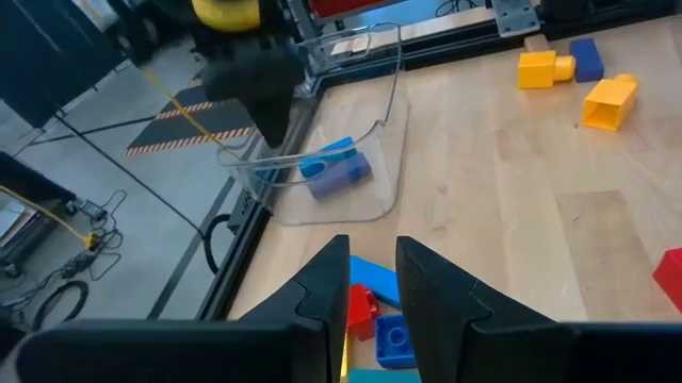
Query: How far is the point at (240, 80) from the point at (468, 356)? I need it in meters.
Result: Roughly 0.175 m in a straight line.
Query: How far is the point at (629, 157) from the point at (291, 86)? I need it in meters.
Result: Roughly 0.307 m in a straight line.
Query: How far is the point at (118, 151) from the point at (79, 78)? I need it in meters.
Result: Roughly 1.977 m in a straight line.
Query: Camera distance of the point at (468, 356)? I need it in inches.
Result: That's 2.4 in.
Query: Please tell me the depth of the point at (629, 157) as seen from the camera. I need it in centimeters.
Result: Approximately 30.6 cm.
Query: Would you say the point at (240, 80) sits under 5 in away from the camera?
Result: No.
